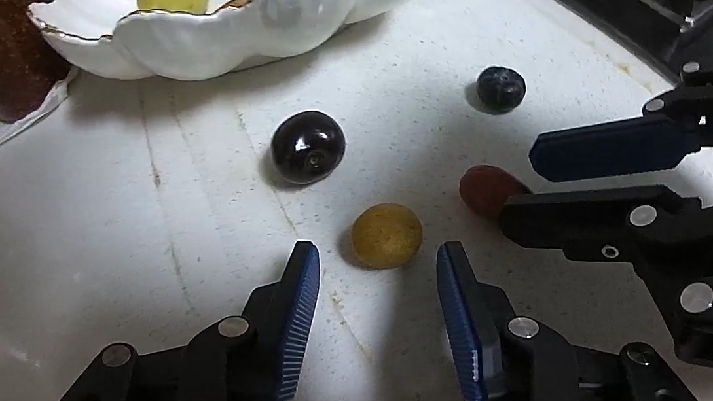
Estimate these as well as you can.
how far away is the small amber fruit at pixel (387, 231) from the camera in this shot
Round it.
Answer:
12 cm or so.
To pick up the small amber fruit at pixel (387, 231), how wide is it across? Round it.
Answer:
It measures about 2 cm.
